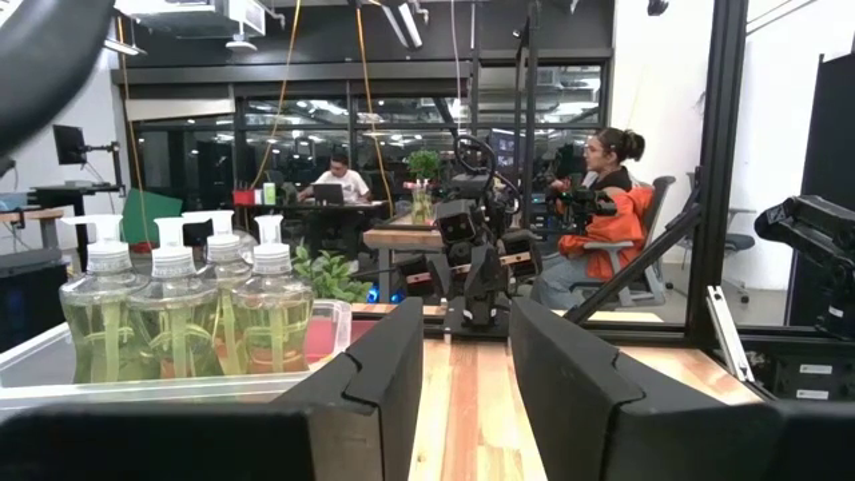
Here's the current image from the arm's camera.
Laterally, the bottle seen at column 271, row 298 lies away from the gripper tips by 0.122m to the left.
From where the picture was taken, the bottle seen at column 271, row 298 is about 0.304m away.
